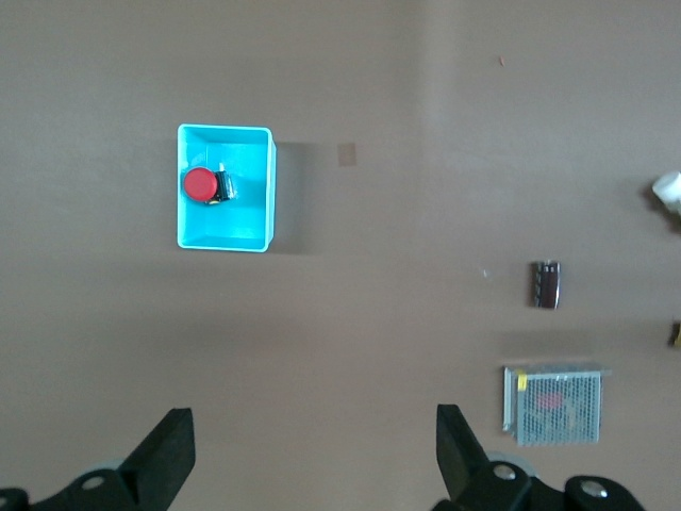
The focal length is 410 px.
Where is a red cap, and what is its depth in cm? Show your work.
Position in the image: (199, 180)
Opposite edges: (201, 167), (201, 201)
Apparent span = 201 - 167 = 34 px
Real span ≈ 3.9 cm
Depth = focal length * real span / apparent span = 410 * 3.9 / 34 = 47.0 cm
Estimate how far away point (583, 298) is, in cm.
56.2
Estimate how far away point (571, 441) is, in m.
0.559
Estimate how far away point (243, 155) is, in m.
0.544
